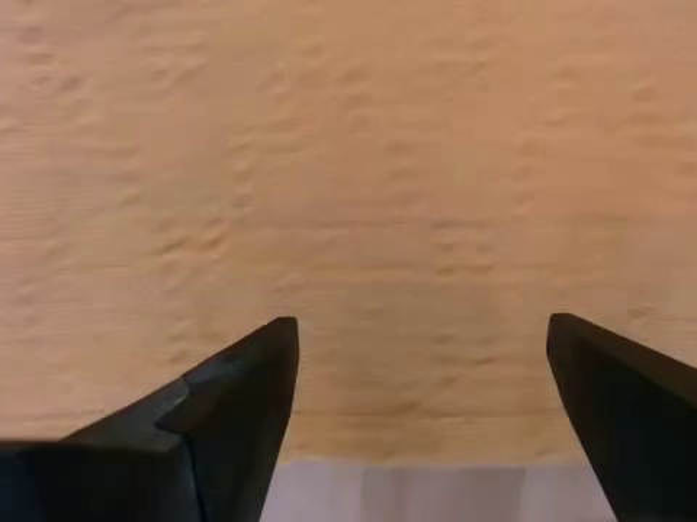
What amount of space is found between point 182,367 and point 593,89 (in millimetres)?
132

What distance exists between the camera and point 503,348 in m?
0.126

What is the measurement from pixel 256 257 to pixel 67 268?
5.2 centimetres

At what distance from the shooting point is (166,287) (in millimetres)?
132

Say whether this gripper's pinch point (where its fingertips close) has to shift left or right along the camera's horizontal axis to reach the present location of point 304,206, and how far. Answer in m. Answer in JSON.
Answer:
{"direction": "left", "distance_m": 0.029}

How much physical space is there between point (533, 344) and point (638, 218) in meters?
0.043

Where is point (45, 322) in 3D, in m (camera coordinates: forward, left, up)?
(0.136, 0.084, -0.017)

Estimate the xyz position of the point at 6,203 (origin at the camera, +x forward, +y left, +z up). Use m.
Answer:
(0.132, 0.091, 0.015)

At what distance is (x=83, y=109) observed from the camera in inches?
4.98

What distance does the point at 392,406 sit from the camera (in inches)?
5.17

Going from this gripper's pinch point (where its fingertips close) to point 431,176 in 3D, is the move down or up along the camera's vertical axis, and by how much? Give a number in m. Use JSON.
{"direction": "up", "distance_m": 0.040}

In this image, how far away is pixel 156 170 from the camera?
5.00 inches

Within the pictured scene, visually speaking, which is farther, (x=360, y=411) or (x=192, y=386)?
(x=360, y=411)

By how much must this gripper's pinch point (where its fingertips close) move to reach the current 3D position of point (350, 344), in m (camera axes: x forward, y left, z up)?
(0.022, 0.017, -0.004)

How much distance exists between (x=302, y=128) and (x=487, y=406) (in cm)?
9.0

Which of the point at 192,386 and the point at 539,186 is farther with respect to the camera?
the point at 539,186

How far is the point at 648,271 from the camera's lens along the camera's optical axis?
0.120 metres

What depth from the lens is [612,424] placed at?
0.264 ft

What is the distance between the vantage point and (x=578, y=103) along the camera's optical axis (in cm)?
11.6

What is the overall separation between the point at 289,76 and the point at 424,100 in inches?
1.37

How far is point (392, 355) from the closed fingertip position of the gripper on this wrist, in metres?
0.023

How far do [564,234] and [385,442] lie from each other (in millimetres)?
76

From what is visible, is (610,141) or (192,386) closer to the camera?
(192,386)

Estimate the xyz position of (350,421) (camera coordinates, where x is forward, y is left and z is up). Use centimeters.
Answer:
(13.3, -0.1, -4.5)

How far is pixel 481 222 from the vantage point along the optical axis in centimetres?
12.2
